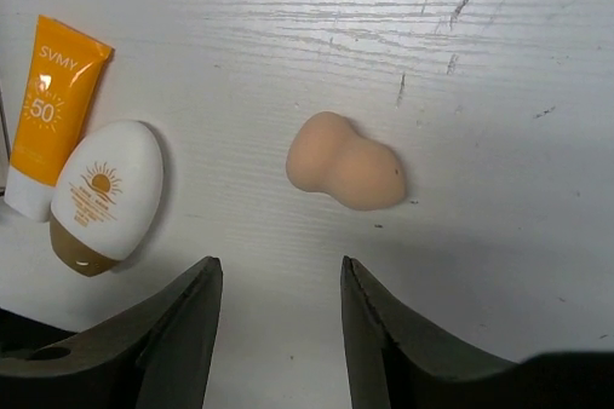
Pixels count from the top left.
How much more must the gripper move forward for its fingers to be level with the white oval bottle at pixel (110, 180)?
1: 4.6 cm 2: 9.7 cm
2: 9.7 cm
I'm aiming for the round pale puff at pixel (337, 162): left or right from here?
1: right 2: left
1: right
Distance of the round pale puff at pixel (337, 162) from the lens?
1: 6.8 cm 2: 21.0 cm 3: 12.0 cm
2: 21.0 cm
to reach the white oval bottle at pixel (110, 180) do the jaws go right?
1: No 2: Yes
1: No
